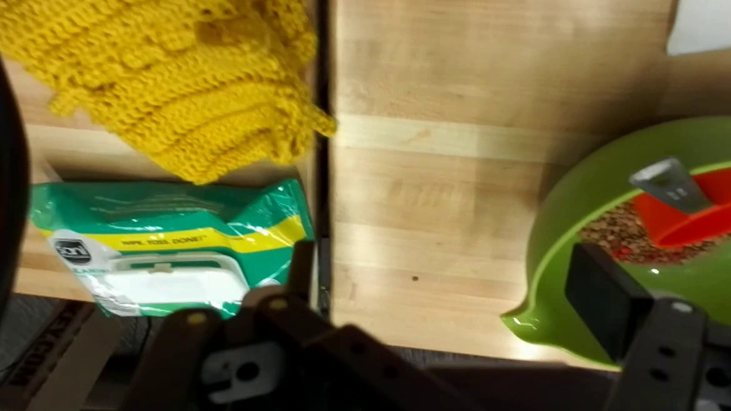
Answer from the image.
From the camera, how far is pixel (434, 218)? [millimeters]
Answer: 374
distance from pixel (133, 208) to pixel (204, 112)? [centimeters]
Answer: 11.4
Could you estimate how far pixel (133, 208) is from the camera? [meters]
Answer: 0.353
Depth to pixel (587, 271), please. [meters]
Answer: 0.149
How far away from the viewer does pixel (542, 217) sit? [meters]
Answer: 0.288
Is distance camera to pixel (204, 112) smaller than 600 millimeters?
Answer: yes
